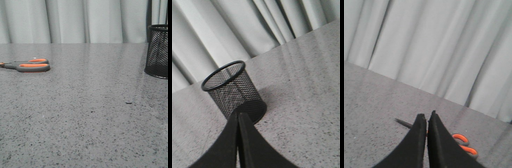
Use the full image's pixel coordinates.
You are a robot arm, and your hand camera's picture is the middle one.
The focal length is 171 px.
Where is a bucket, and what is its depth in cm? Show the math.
Location: (233, 92)
Opposite edges: (217, 105), (254, 86)
Span in pixels = sqrt((254 - 217)**2 + (105 - 86)**2) = 42 px
Real span ~ 7.3 cm
Depth = focal length * real span / span in pixels = 171 * 7.3 / 42 = 29.7 cm
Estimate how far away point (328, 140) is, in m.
0.20
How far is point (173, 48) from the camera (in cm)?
64.3
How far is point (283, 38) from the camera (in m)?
0.59
